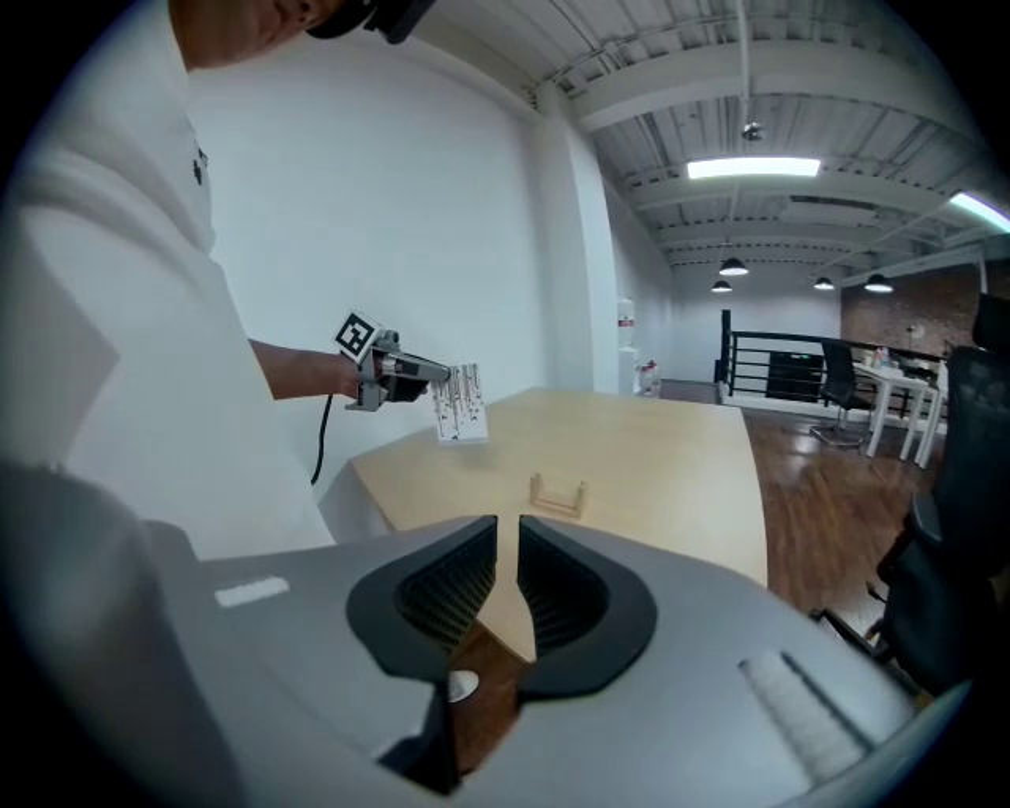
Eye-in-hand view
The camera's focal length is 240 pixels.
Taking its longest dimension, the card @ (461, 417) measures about 5.0 inches.
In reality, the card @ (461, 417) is 3.3 inches wide.
